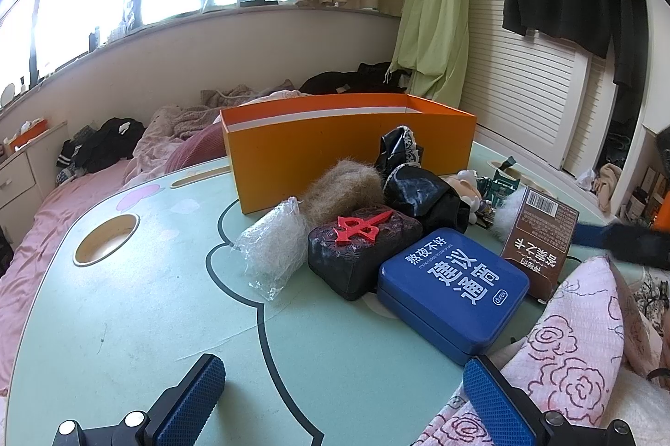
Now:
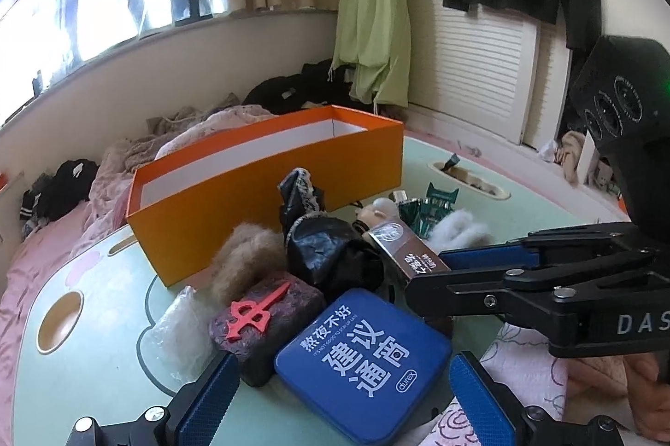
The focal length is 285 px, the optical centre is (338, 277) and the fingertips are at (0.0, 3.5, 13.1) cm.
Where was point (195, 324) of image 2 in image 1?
[296, 231]
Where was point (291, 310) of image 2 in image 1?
[397, 230]
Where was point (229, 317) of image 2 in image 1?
[335, 227]
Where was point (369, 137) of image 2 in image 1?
[447, 123]
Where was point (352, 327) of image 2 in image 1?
[449, 252]
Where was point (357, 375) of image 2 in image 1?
[460, 286]
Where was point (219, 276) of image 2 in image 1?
[321, 197]
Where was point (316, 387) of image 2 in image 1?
[422, 293]
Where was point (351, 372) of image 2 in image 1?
[454, 283]
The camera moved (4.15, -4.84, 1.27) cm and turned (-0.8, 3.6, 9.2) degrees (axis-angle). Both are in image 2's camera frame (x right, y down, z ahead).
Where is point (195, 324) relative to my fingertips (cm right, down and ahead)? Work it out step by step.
In image 1: (296, 231)
Lens distortion: large, but it has little effect on this depth
Without the rotation = (296, 231) rotated by (0.8, -3.6, -9.2) degrees = (270, 235)
Disparity in y = 235 - 324 = -89 px
Pixels from centre = 235 - 277 = -42 px
Depth = (focal length × move down - pixels from centre × move ahead) / disparity = (285 × (-4.84) - (-42) × 1.27) / (-89) = (-1379.4 - (-53.34)) / (-89) = -1326.06 / (-89) = 14.9 cm
Right of the camera ≈ -8.3 cm
Down from the camera ≈ 2.8 cm
From the fingertips = (right, down, depth) - fingertips = (-8.3, 2.8, 14.9) - (0.0, 3.5, 13.1) = (-8.3, -0.7, 1.8) cm
Between the fingers? no
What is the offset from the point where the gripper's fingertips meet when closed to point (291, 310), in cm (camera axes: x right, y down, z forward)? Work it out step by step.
In image 1: (397, 230)
Lens distortion: small
Without the rotation = (397, 230) rotated by (0.8, -3.6, -9.2) degrees = (370, 219)
Disparity in y = 219 - 310 = -91 px
Pixels from centre = 219 - 277 = -58 px
Depth = (focal length × move down - pixels from centre × move ahead) / disparity = (285 × (-4.84) - (-58) × 1.27) / (-91) = (-1379.4 - (-73.66)) / (-91) = -1305.74 / (-91) = 14.3 cm
Right of the camera = (x - centre x) × depth / focal length = (291 - 338) × 14.3 / 285 = -2.4 cm
Down from the camera = (y - centre y) × depth / focal length = (310 - 277) × 14.3 / 285 = 1.7 cm
From the fingertips = (right, down, depth) - fingertips = (-2.4, 1.7, 14.3) - (0.0, 3.5, 13.1) = (-2.4, -1.8, 1.2) cm
Between the fingers? no
